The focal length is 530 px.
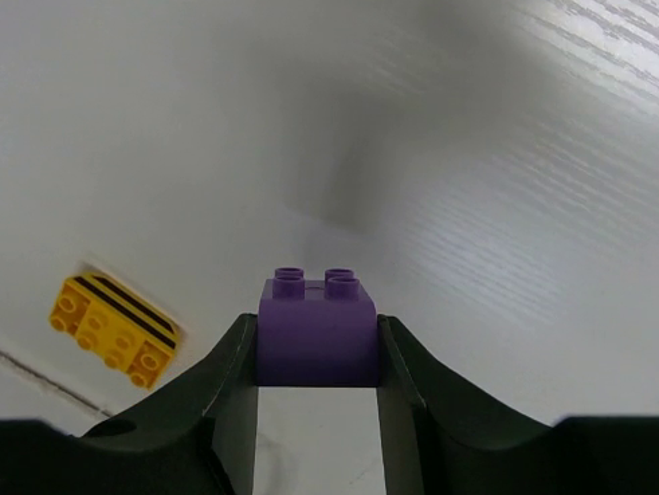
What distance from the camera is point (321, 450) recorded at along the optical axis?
27.9cm

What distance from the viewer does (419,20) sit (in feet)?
0.578

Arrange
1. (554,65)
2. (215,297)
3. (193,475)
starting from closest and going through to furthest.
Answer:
(193,475)
(554,65)
(215,297)

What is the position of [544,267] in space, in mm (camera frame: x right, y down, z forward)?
(83, 8, 204)

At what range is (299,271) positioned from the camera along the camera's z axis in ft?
0.496

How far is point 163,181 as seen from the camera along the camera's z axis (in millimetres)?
230

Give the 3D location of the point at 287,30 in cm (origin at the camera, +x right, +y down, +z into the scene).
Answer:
(-1.5, -7.8, 18.8)

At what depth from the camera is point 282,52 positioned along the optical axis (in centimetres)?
19.2

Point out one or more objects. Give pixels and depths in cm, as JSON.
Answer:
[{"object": "small purple brick", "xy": [317, 327], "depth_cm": 13.3}]

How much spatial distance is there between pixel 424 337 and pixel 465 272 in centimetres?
3.7

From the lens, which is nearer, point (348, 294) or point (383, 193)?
point (348, 294)

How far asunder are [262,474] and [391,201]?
18.6cm

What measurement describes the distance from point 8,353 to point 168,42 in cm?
22.0

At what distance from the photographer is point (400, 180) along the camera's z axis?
203mm

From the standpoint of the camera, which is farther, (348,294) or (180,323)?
(180,323)

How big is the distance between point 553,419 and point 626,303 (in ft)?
0.213

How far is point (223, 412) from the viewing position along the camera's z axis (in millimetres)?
85

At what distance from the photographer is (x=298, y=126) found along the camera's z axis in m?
0.203
